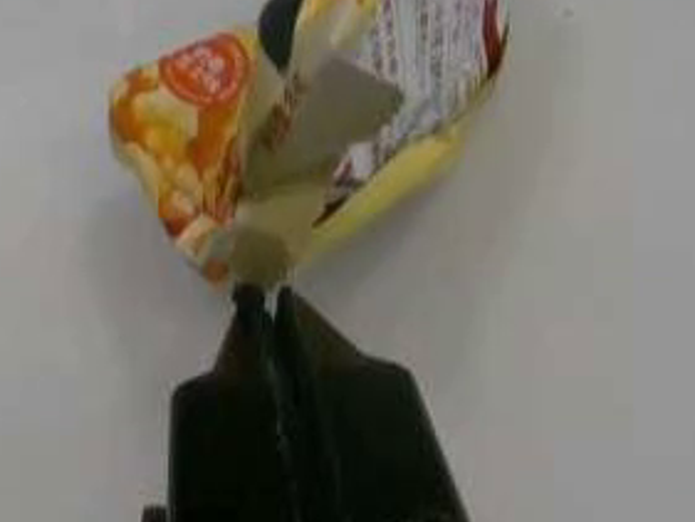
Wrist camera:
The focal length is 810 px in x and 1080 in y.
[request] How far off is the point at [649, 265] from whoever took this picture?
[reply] I'd say 6.6 inches.
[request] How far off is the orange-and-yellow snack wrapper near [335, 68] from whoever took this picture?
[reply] I'd say 5.3 inches.
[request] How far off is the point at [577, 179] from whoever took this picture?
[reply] I'd say 7.0 inches.
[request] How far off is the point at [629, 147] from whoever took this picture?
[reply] I'd say 7.2 inches.
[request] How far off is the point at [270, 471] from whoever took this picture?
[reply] I'd say 4.0 inches.
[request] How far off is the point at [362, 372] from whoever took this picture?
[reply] I'd say 4.6 inches.
